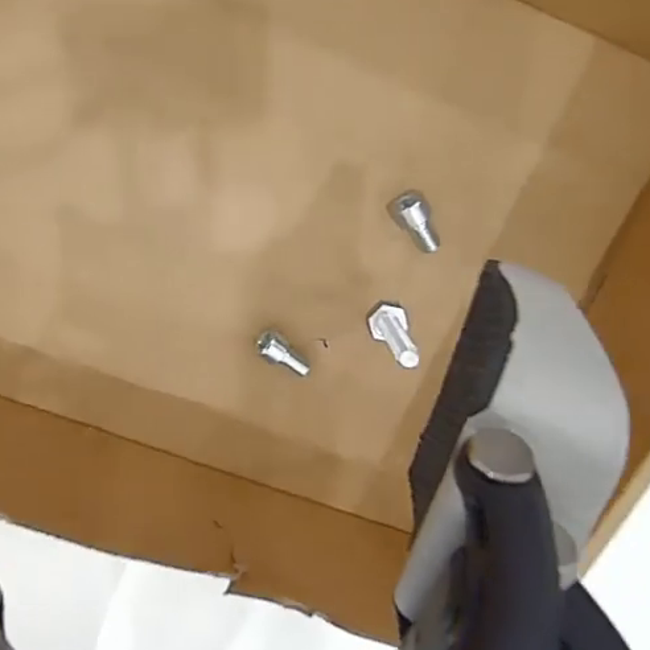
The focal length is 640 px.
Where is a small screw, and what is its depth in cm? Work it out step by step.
Position in the image: (391, 328)
Edge pixels: (382, 303), (401, 366)
Span in pixels = √((401 - 382)² + (366 - 303)²) = 66 px
Real span ≈ 2.5 cm
Distance = focal length × real span / span in pixels = 640 × 2.5 / 66 = 24.2 cm
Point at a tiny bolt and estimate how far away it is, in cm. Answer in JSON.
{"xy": [408, 206], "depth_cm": 21.6}
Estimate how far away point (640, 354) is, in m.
0.20
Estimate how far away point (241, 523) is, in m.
0.24
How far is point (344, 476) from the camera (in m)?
0.26
